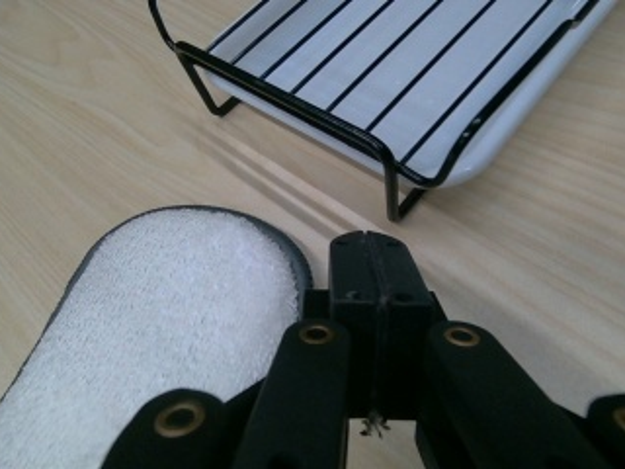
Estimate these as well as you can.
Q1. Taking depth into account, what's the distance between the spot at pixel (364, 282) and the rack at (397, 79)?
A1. Around 10.4 cm.

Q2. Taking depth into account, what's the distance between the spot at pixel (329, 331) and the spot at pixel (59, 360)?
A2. Around 12.3 cm.

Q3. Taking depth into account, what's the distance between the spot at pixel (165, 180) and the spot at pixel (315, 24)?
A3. Around 9.6 cm.

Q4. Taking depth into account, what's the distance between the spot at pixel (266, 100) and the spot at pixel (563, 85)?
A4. Around 12.7 cm.

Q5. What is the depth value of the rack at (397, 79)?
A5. Around 15.8 cm.

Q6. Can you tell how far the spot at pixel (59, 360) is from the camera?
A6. Around 14.9 cm.

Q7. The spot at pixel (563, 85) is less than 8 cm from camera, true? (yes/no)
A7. No.

